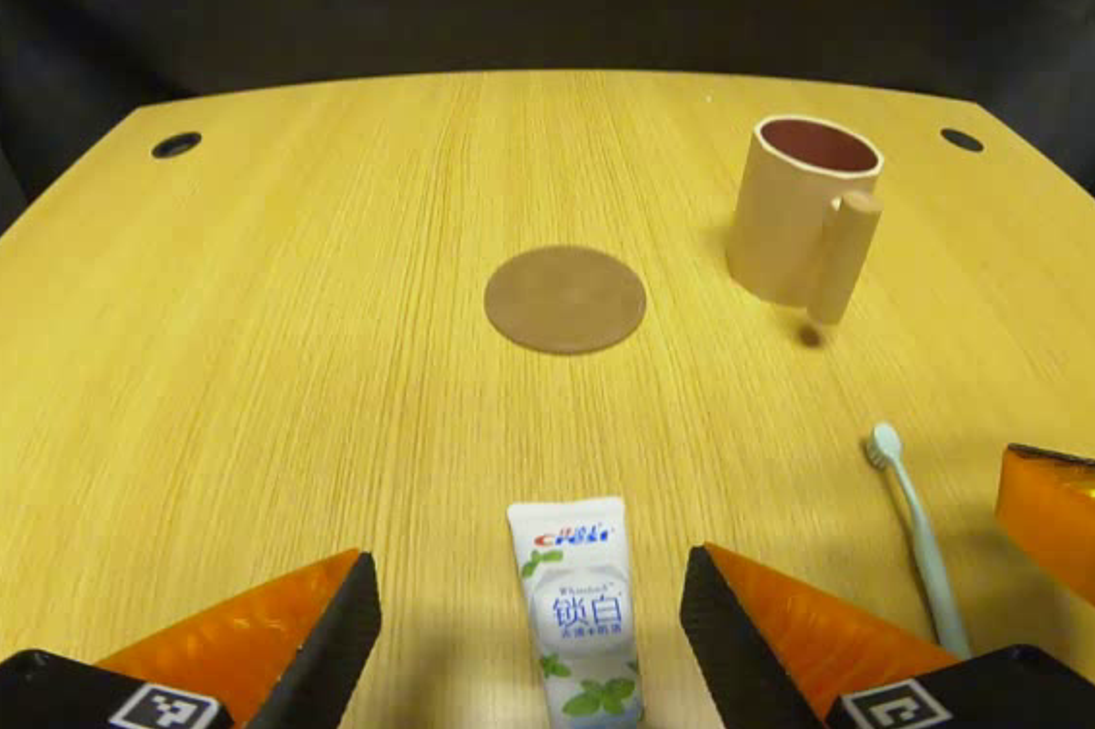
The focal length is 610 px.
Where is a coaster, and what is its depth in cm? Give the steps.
Position in the image: (565, 298)
Endpoints: (484, 299), (647, 299)
Span in pixels = 647 - 484 = 163 px
Real span ≈ 8.4 cm
Depth = focal length × real span / span in pixels = 610 × 8.4 / 163 = 31.4 cm
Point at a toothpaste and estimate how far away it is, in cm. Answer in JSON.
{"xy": [579, 662], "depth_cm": 15.8}
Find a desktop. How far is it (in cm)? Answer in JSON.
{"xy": [235, 343], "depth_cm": 28.4}
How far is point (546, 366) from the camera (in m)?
0.28
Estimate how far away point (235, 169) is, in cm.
42.7
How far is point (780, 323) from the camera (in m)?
0.30
